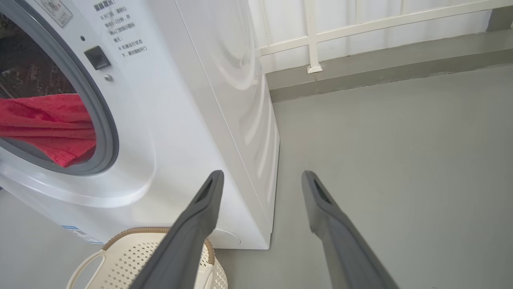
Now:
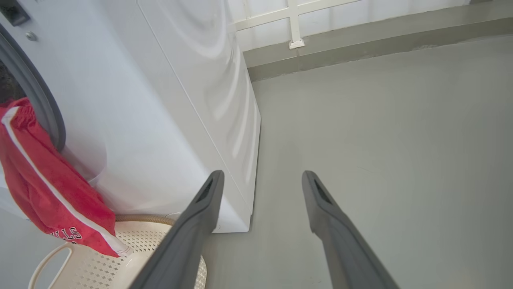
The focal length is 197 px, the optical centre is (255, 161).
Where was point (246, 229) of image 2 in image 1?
[266, 247]
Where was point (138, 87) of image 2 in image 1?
[193, 122]
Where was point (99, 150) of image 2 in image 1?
[145, 168]
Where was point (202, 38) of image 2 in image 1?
[237, 74]
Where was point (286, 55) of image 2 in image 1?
[305, 80]
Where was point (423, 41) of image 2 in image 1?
[440, 68]
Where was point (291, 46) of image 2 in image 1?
[309, 71]
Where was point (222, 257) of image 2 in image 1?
[242, 272]
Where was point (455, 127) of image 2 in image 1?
[473, 153]
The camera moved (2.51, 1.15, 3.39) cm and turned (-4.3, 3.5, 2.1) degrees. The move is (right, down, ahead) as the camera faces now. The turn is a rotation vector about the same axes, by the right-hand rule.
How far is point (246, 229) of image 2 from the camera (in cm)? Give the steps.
Same point in image 1: (266, 247)
Lens distortion: small
With the camera's turn undone = (266, 247) rotated by (4.3, -3.5, -2.1) degrees = (257, 230)
Parallax in x = 257 - 246 = 11 px
Pixels from centre = 257 - 255 = 2 px
Depth = (focal length * move right - pixels from centre * move ahead) / parallax = (197 * 2.51 - 2 * 3.39) / 11 = (494.47 - 6.78) / 11 = 487.69 / 11 = 44.3 cm
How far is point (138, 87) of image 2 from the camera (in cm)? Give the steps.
Same point in image 1: (193, 122)
Lens distortion: small
With the camera's turn undone = (193, 122) rotated by (4.3, -3.5, -2.1) degrees = (177, 108)
Parallax in x = 177 - 138 = 39 px
Pixels from centre = 177 - 255 = -78 px
Depth = (focal length * move right - pixels from centre * move ahead) / parallax = (197 * 2.51 - (-78) * 3.39) / 39 = (494.47 - (-264.42)) / 39 = 758.89 / 39 = 19.5 cm
